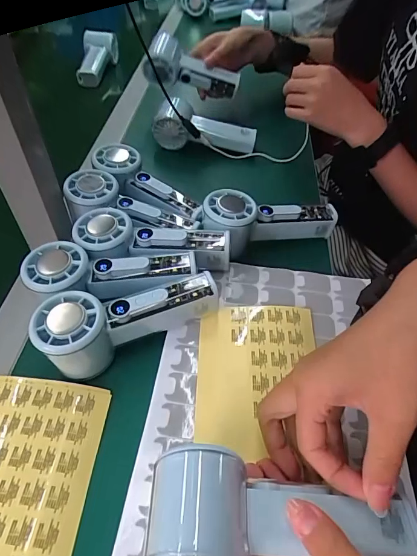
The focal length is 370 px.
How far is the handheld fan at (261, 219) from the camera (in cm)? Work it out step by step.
Endpoints: (201, 206), (335, 227)
Physical span ≈ 15.2 cm
Span in the image = √((335 − 201)² + (227 − 206)²) = 136 px
Depth = focal length × physical span ÷ span in the image = 370 × 15.2 ÷ 136 = 41.4 cm
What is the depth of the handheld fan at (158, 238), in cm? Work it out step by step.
Endpoints: (72, 230), (229, 246)
Physical span ≈ 15.8 cm
Span in the image = √((229 − 72)² + (246 − 230)²) = 158 px
Depth = focal length × physical span ÷ span in the image = 370 × 15.8 ÷ 158 = 37.0 cm
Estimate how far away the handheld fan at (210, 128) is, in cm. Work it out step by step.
Endpoints: (157, 113), (252, 152)
Physical span ≈ 15.7 cm
Span in the image = √((252 − 157)² + (152 − 113)²) = 103 px
Depth = focal length × physical span ÷ span in the image = 370 × 15.7 ÷ 103 = 56.4 cm
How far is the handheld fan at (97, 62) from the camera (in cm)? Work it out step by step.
Endpoints: (103, 31), (92, 88)
Physical span ≈ 11.2 cm
Span in the image = √((103 − 92)² + (88 − 31)²) = 58 px
Depth = focal length × physical span ÷ span in the image = 370 × 11.2 ÷ 58 = 71.4 cm
